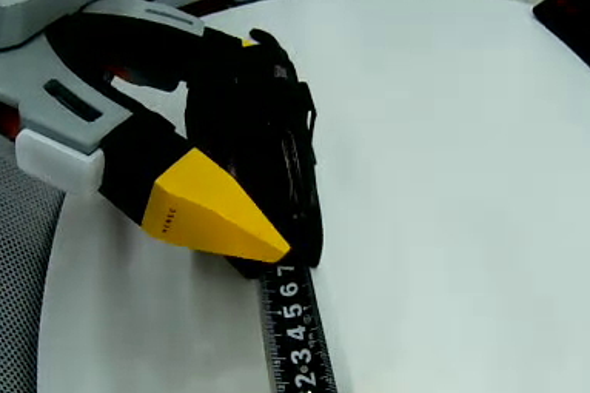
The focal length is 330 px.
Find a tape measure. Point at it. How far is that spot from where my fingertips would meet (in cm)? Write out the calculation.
Where the fingertips would meet: pixel (325, 392), depth: about 12.5 cm
Tape measure: pixel (299, 361), depth: about 11.4 cm
Ahead = object depth - fingertip depth = 11.4 - 12.5 = -1.1 cm
Right of the fingertips: about -1.0 cm
Down from the fingertips: about -1.9 cm
Total distance = sqrt(ahead^2 + right^2 + down^2) = sqrt((-1.1)^2 + (-1.0)^2 + (-1.9)^2) = 2.4 cm
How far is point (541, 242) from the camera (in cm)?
15.3
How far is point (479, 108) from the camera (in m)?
0.205
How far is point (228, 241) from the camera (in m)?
0.104
